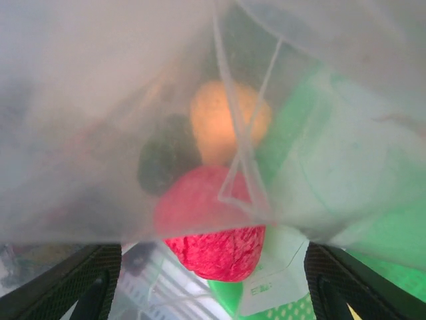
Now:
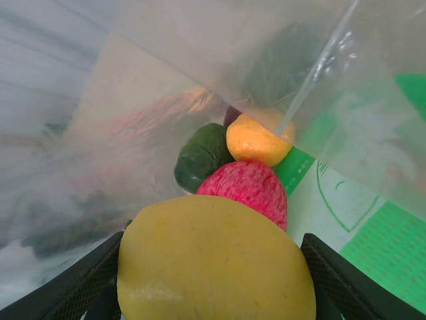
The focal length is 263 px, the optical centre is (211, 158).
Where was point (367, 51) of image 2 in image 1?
out of view
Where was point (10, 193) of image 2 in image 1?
out of view
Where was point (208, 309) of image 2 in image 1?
out of view
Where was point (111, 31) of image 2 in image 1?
out of view
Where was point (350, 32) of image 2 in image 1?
out of view
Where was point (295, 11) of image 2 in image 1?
out of view
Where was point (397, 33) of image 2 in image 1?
out of view
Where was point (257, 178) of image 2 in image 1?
moved
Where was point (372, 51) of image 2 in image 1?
out of view
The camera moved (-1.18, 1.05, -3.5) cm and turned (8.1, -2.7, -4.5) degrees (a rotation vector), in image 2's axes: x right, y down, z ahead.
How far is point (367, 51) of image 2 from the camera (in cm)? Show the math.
Same point in image 1: out of view, so can't triangulate
Depth by eye: about 29.0 cm
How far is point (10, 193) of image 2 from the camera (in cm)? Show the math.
Same point in image 1: out of view, so can't triangulate
Depth by eye: about 60.2 cm
